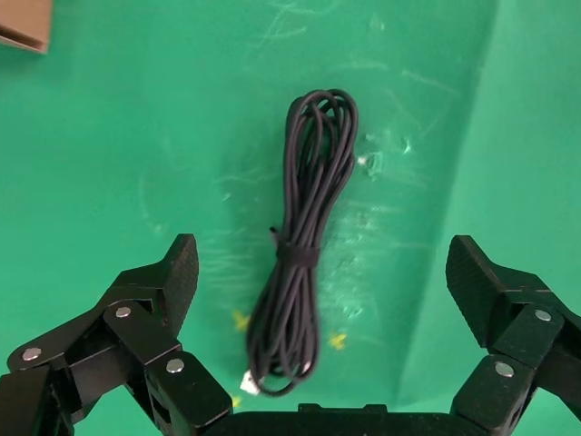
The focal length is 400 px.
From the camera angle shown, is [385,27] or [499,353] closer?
[499,353]

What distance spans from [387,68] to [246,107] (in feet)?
0.280

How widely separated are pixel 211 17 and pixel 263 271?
0.152 m

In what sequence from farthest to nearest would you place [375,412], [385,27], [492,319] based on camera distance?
[385,27] → [492,319] → [375,412]

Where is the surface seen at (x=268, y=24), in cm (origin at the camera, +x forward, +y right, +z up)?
(22.6, -1.3, 11.1)

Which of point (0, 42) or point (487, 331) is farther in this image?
point (0, 42)

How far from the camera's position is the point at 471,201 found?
0.240m

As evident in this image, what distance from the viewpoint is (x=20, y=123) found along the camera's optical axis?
0.237 meters

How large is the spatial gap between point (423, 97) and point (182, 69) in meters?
0.142

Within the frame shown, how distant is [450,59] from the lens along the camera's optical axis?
0.227 metres

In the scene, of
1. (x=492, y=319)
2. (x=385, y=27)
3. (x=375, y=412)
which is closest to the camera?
(x=375, y=412)

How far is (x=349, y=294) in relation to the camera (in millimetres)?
251

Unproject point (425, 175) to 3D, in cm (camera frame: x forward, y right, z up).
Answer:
(23.8, 8.2, 2.6)

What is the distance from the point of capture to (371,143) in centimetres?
23.6

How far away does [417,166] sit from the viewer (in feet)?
0.780

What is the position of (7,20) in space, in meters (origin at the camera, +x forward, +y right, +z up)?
(0.207, -0.145, 0.102)

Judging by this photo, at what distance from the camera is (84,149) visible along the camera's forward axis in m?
0.239

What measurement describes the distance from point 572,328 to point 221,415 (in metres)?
0.092

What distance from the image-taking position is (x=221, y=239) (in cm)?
24.7

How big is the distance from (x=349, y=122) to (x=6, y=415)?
0.639 feet

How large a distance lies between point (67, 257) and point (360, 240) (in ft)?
0.604

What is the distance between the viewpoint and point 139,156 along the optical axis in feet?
0.786
